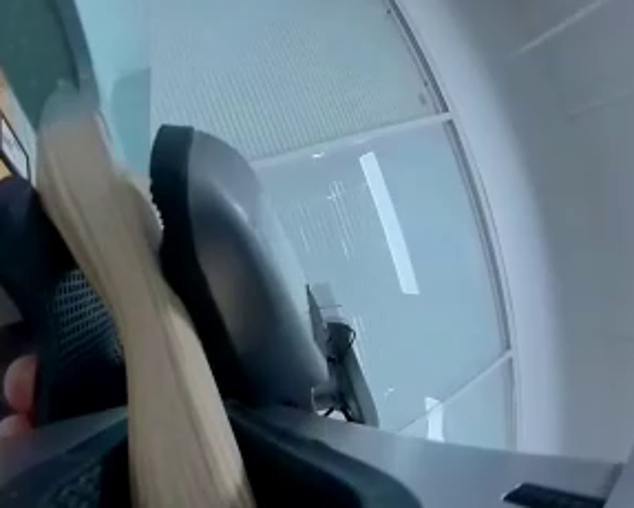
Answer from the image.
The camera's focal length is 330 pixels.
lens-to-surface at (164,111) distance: 88.8 cm
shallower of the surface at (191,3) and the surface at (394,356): the surface at (191,3)
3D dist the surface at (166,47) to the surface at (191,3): 21.8 cm
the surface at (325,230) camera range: 113.5 cm
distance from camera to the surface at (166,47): 89.3 cm
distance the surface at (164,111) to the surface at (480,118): 142.8 cm
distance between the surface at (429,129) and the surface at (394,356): 90.0 cm
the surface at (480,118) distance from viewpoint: 157.3 cm
